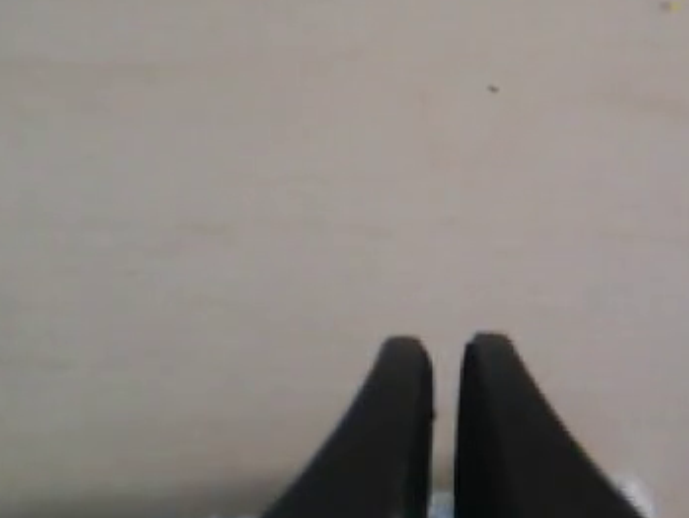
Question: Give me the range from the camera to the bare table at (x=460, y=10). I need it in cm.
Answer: ~16.5 cm.

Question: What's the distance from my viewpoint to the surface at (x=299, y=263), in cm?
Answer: ~15.9 cm.

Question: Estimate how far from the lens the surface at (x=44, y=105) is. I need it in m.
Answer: ~0.154 m.

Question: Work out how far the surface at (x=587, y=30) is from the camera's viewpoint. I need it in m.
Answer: ~0.169 m.

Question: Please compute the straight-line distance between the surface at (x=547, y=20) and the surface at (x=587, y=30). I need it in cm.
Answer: ~0.8 cm.

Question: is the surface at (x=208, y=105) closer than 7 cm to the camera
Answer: No.

